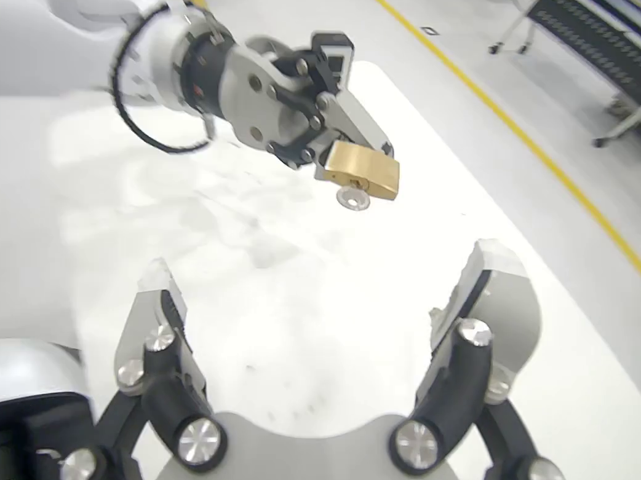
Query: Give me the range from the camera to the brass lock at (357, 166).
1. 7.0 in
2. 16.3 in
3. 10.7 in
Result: 1
